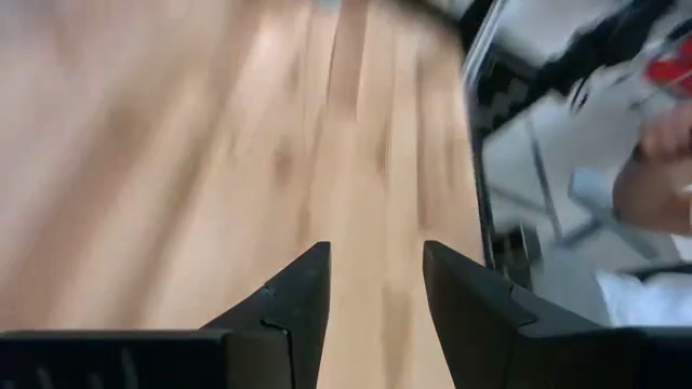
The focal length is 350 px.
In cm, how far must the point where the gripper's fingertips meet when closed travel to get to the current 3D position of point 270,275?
19.7

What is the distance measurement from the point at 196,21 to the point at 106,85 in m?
0.130

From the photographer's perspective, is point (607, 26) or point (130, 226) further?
point (607, 26)

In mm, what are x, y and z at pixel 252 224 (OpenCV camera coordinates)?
(-81, 23, 298)

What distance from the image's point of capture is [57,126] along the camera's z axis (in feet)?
0.853

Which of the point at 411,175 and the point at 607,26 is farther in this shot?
the point at 607,26

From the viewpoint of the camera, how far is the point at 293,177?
0.339 meters

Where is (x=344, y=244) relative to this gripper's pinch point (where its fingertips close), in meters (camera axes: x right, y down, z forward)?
(-0.014, 0.026, 0.222)

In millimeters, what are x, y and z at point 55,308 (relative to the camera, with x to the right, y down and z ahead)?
(-180, 69, 213)

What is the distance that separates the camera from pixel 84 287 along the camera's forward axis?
0.737ft

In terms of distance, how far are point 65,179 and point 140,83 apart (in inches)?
4.27

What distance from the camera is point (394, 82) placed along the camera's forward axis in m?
0.492

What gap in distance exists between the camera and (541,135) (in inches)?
101.81

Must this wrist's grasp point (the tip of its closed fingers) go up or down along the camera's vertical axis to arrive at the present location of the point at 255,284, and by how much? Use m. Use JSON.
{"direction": "down", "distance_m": 0.050}

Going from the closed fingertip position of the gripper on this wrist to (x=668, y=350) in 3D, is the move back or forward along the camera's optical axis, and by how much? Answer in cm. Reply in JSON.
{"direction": "back", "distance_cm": 7.4}

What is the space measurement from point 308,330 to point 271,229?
0.240m

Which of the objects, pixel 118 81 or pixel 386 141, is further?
pixel 386 141

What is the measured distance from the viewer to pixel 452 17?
0.635m

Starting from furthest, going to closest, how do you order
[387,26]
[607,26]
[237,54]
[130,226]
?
1. [607,26]
2. [387,26]
3. [237,54]
4. [130,226]

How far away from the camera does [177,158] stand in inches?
11.54

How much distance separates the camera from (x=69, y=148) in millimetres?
257

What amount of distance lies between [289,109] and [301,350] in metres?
0.338

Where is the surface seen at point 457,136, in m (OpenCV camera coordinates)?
(0.158, -0.088, 0.505)

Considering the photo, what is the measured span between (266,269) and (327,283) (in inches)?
8.13

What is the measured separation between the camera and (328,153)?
37.4 cm

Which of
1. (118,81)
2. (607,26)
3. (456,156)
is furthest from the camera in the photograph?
(607,26)

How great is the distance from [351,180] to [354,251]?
0.257 ft
